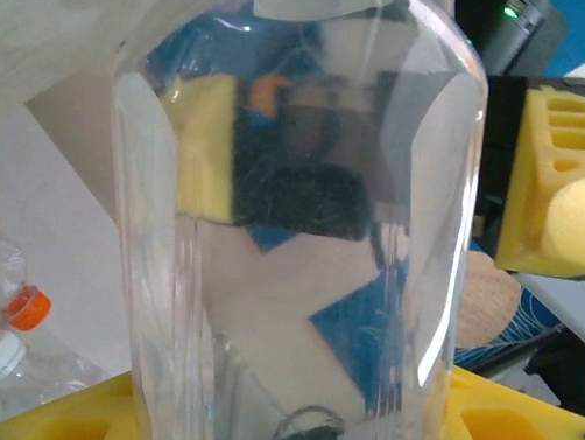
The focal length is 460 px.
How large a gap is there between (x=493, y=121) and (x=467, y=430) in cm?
12.3

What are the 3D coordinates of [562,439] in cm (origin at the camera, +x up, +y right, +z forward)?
(-3.0, 3.7, 6.3)

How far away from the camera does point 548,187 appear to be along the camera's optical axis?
0.101 meters

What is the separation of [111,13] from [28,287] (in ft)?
0.684

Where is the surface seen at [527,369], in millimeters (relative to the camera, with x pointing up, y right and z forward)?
(-139, 219, 432)

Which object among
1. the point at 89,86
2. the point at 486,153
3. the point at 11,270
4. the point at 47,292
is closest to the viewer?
the point at 486,153

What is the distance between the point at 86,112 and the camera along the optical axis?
60.6 centimetres

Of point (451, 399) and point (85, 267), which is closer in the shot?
point (451, 399)

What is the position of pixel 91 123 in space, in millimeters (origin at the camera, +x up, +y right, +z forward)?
(131, -273, 610)

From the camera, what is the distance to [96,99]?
603 millimetres

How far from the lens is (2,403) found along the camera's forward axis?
1.007 feet

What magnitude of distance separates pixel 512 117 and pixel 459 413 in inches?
4.70

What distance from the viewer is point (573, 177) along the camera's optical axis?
0.332 ft

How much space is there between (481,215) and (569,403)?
1.028 ft

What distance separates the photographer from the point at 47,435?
6.7 centimetres

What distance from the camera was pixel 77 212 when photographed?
0.518 metres

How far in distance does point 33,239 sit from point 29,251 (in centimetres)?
1.8

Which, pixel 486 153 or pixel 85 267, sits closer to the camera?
pixel 486 153

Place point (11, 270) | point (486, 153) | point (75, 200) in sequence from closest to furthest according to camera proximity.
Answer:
point (486, 153) < point (11, 270) < point (75, 200)

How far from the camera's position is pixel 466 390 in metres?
0.077

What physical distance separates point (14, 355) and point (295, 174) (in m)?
0.290

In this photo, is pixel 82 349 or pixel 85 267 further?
pixel 85 267

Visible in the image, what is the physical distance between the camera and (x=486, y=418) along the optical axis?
0.071m
